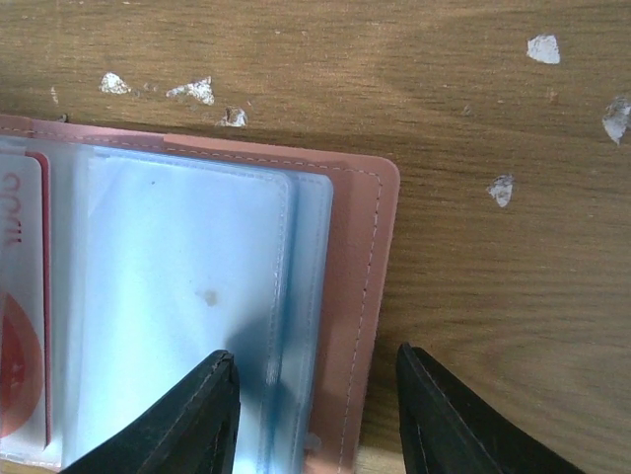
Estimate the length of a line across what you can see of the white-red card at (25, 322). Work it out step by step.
Real span ≈ 8.7 cm
Opposite edges: (25, 153), (25, 452)
Apparent span = 452 − 153 = 299 px
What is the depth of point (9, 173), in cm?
10.0
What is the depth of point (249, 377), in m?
0.09
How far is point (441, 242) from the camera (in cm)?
9.2
